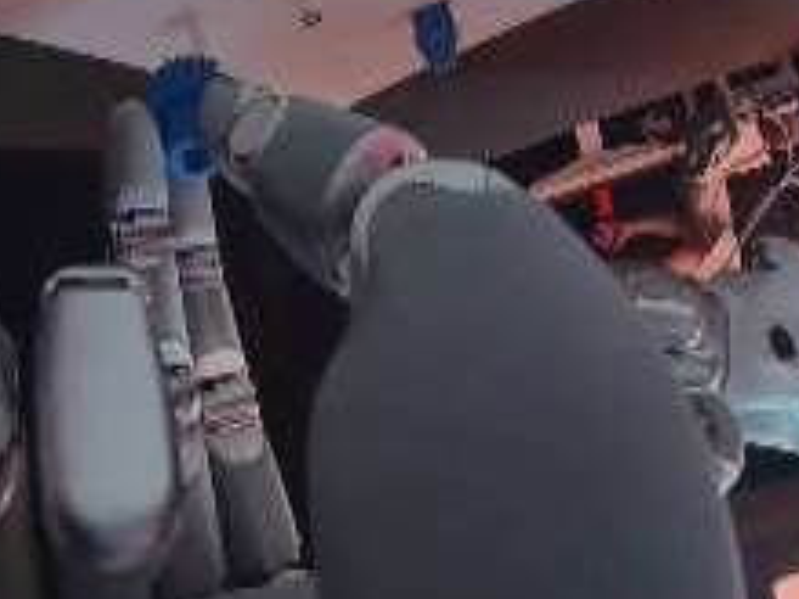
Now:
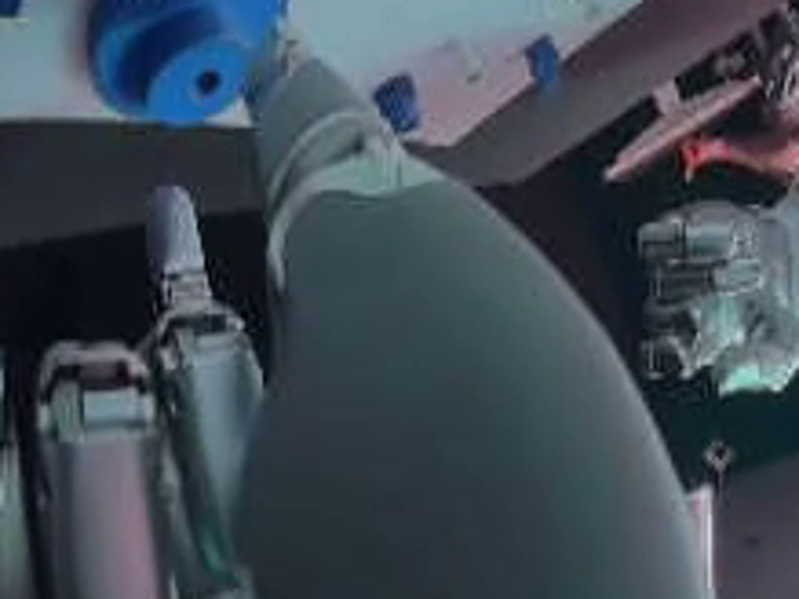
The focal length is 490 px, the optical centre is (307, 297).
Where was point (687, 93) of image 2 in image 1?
[611, 140]
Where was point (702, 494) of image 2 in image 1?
hidden
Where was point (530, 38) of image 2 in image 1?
out of view
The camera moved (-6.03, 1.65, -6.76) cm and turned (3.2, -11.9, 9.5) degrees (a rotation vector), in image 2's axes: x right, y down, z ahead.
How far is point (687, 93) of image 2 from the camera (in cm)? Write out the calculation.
Match in image 1: (611, 140)
Lens distortion: too large to triangulate
Estimated depth: about 129.2 cm
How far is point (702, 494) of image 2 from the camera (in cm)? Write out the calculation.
Match in image 1: hidden, so can't triangulate
Estimated depth: about 203.1 cm
